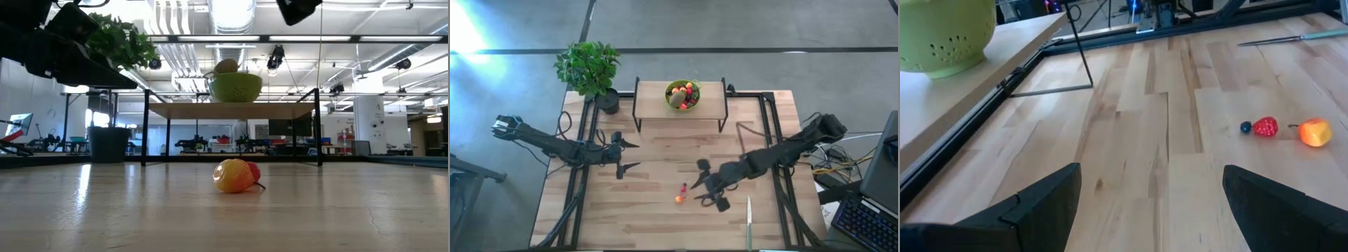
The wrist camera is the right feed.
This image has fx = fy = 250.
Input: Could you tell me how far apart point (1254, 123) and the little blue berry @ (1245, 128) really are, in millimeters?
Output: 25 millimeters
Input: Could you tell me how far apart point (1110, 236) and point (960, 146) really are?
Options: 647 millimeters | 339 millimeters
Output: 339 millimeters
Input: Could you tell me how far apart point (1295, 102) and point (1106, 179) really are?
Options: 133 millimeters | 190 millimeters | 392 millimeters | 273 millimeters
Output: 273 millimeters
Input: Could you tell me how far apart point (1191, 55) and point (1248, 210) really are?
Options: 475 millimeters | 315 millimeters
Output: 475 millimeters
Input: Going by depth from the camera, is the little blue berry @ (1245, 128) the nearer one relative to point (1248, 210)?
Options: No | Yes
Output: No
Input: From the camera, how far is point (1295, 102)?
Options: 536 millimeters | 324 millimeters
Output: 324 millimeters
